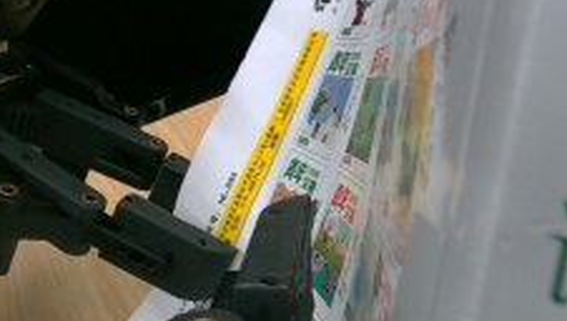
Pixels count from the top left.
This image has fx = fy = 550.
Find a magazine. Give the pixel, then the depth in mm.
<563, 156>, 38 millimetres
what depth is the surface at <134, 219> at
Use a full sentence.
The surface at <134, 219> appears at a camera distance of 175 millimetres.
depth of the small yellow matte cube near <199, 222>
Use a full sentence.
I don't see any small yellow matte cube in this image.
